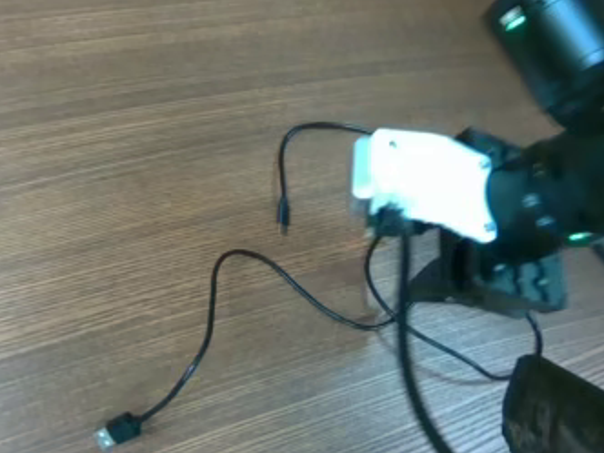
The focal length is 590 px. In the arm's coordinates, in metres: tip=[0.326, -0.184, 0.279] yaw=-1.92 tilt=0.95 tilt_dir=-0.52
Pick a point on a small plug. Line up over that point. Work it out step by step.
Small plug: pixel (122, 428)
Spot straight below the gripper: (114, 445)
Offset right in the image ≈ 0.004 m
Offset up in the image ≈ 0.009 m
Image right, in the arm's axes = (cos(yaw), sin(yaw)) = (cos(-1.92), sin(-1.92)) = (-0.342, -0.940)
Image up, in the arm's axes = (-sin(yaw), cos(yaw)) = (0.940, -0.342)
Move = offset right × image right + offset up × image up = 0.004 × (-0.342, -0.940) + 0.009 × (0.940, -0.342) = (0.007, -0.007) m
Goal = tip + move = (0.326, -0.184) + (0.007, -0.007) = (0.333, -0.191) m
Distance to move = √(0.007² + (-0.007)²) = 0.010 m
Lined up before the move (within 0.02 m)? 0.010 < 0.02, so yes
